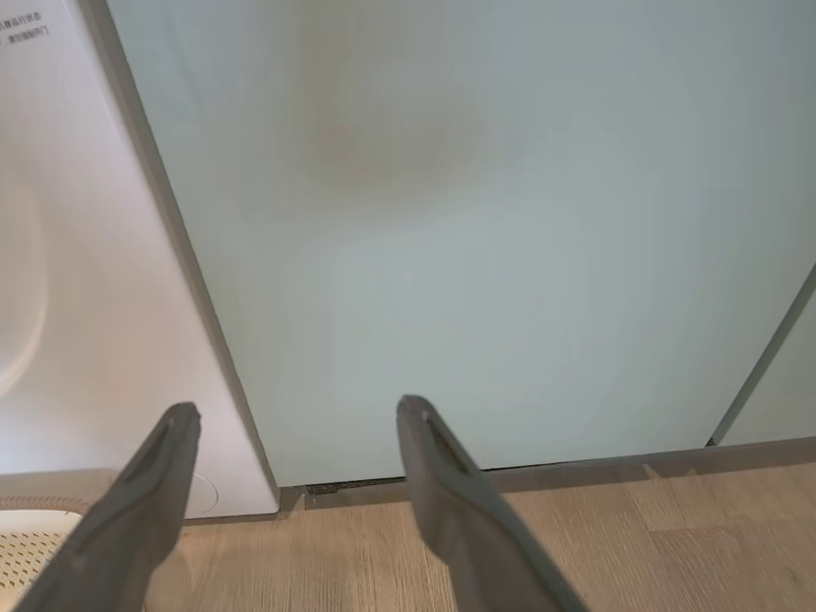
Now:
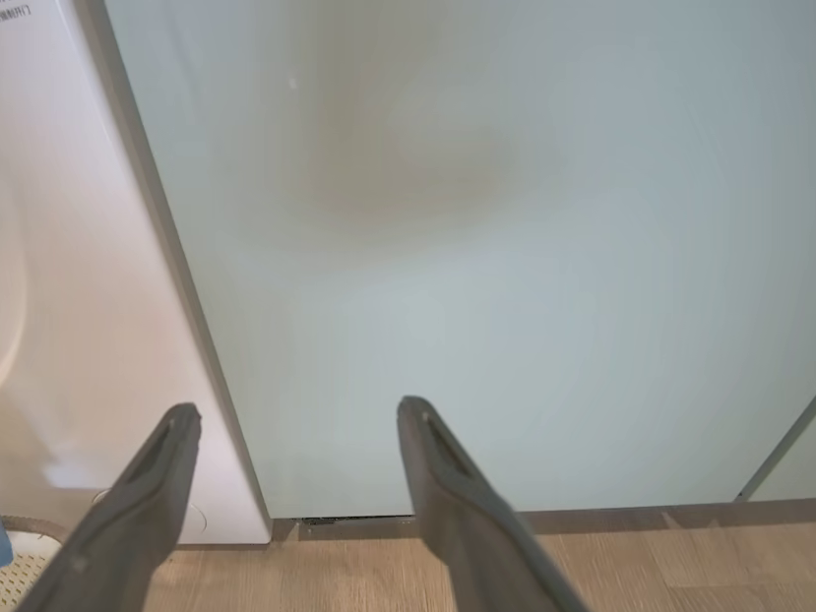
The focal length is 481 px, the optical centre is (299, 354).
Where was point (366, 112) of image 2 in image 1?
[346, 106]
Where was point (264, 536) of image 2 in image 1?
[272, 506]
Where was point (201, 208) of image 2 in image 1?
[204, 198]
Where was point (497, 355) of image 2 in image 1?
[476, 319]
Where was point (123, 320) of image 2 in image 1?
[136, 304]
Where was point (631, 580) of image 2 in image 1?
[615, 526]
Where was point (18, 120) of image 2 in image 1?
[38, 127]
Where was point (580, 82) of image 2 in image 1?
[530, 70]
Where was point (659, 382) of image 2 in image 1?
[624, 336]
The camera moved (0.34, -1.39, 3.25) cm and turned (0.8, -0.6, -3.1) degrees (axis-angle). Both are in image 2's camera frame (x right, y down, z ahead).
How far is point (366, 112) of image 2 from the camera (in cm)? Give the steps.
In image 1: (346, 106)
Lens distortion: small
With the camera's turn undone = (346, 106) rotated by (-0.8, 0.6, 3.1) degrees = (364, 117)
Parallax in y = 117 − 112 = 5 px, too small to triangulate
Estimated depth ≈ 21.5 cm
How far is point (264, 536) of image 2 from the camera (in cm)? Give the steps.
In image 1: (272, 506)
Lens distortion: small
With the camera's turn undone = (272, 506) rotated by (-0.8, 0.6, 3.1) degrees = (269, 512)
Parallax in y = 512 − 536 = -24 px
Pixels from centre = 512 − 354 = 158 px
Depth = (focal length × move down − pixels from centre × move ahead) ÷ parallax = (481 × (-1.39) − 158 × 3.25) ÷ (-24) = (-668.59 − 513.5) ÷ (-24) = -1182.09 ÷ (-24) = 49.3 cm
